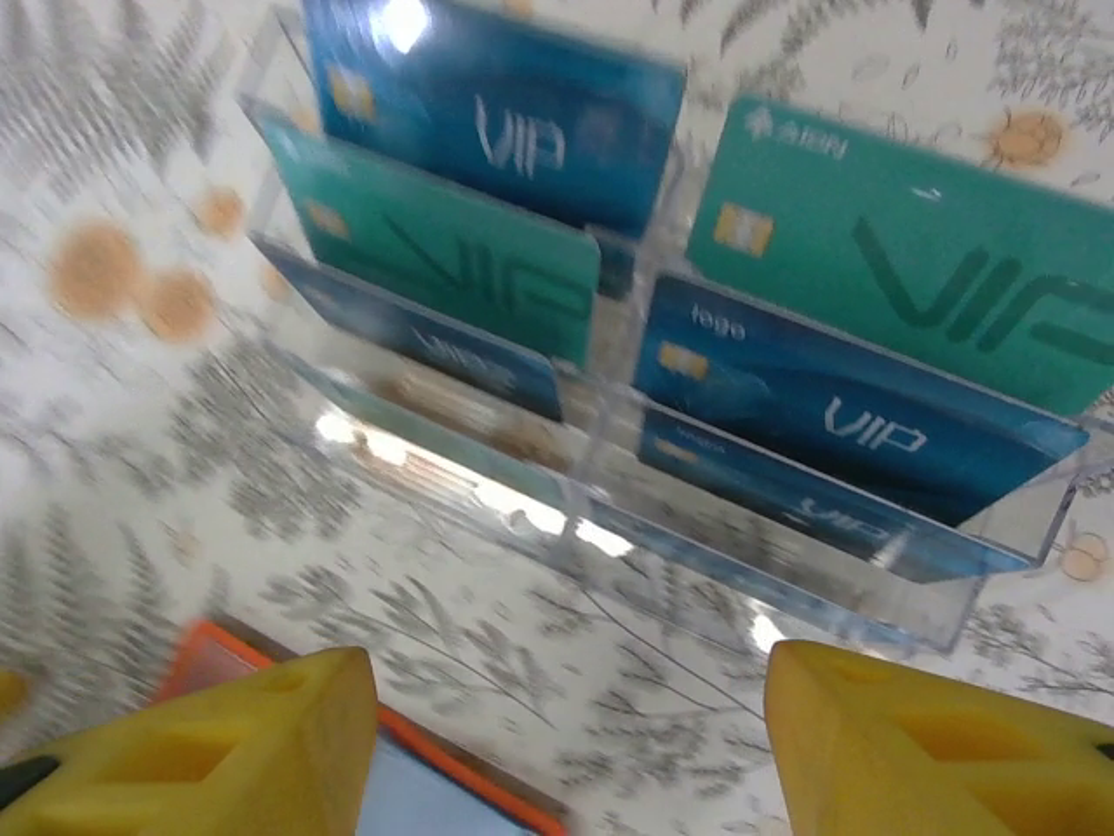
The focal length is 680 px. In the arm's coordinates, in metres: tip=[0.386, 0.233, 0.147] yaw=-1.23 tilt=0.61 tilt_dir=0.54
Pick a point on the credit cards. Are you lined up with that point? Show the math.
Credit cards: at (496, 122)
Where the gripper would land if lowered straight down: (622, 590)
Error right in the picture ~ -0.018 m
Error up in the picture ~ 0.105 m
Picture right, in the arm's axes = (cos(yaw), sin(yaw)) = (cos(-1.23), sin(-1.23)) = (0.334, -0.942)
Picture up, in the arm's axes = (-sin(yaw), cos(yaw)) = (0.942, 0.334)
Move = error right * picture right + error up * picture up = -0.018 * (0.334, -0.942) + 0.105 * (0.942, 0.334) = (0.093, 0.052) m
New position = tip + move = (0.386, 0.233) + (0.093, 0.052) = (0.479, 0.285) m
Length of the move = sqrt(0.093**2 + 0.052**2) = 0.107 m
Lined up (within 0.02 m)? 0.107 >= 0.02, so no
